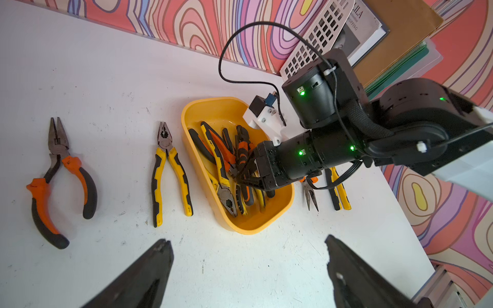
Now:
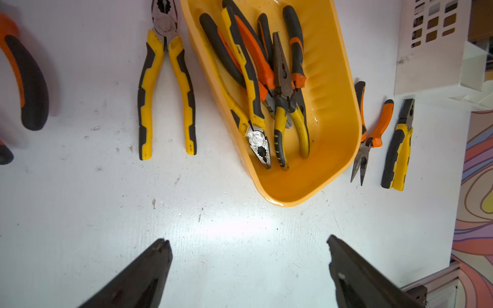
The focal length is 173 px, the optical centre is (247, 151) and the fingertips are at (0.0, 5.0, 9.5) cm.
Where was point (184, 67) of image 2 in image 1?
[178, 162]
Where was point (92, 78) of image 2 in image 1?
[122, 182]
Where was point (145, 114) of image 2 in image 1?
[158, 194]
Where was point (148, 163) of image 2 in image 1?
[159, 230]
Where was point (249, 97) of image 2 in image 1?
[217, 166]
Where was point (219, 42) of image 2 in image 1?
[199, 141]
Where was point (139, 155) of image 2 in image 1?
[154, 224]
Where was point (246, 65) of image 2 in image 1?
[215, 149]
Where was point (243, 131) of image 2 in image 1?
[215, 189]
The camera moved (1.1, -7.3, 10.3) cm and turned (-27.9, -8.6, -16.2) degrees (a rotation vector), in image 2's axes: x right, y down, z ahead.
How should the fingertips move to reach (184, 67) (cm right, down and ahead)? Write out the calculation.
Same point in image 1: (178, 162)
Lens distortion: small
With the camera's turn undone = (178, 162) rotated by (27.9, 8.6, 16.2) degrees = (213, 57)
Shift in x = 213 − 184 = 29 px
Pixels from centre = 213 − 247 = -34 px
Depth = (focal length × move right − pixels from centre × move ahead) / shift = (173 × 1.1 − (-34) × 10.3) / 29 = (190.3 − (-350.2)) / 29 = 540.5 / 29 = 18.6 cm
Right of the camera ≈ -6.8 cm
Down from the camera ≈ -8.5 cm
Offset = (right, down, depth) − fingertips = (-6.8, -8.5, 18.6) − (0.0, 5.0, 9.5) = (-6.8, -13.5, 9.1) cm
Would closing now pinch that exact spot? no
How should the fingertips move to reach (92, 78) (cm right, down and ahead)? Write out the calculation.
Same point in image 1: (122, 182)
Lens distortion: small
With the camera's turn undone = (122, 182) rotated by (27.9, 8.6, 16.2) degrees = (158, 65)
Shift in x = 158 − 92 = 66 px
Pixels from centre = 158 − 247 = -89 px
Depth = (focal length × move right − pixels from centre × move ahead) / shift = (173 × 1.1 − (-89) × 10.3) / 66 = (190.3 − (-916.7)) / 66 = 1107 / 66 = 16.8 cm
Right of the camera ≈ -15.1 cm
Down from the camera ≈ -6.6 cm
Offset = (right, down, depth) − fingertips = (-15.1, -6.6, 16.8) − (0.0, 5.0, 9.5) = (-15.1, -11.6, 7.3) cm
Would closing now pinch that exact spot? no
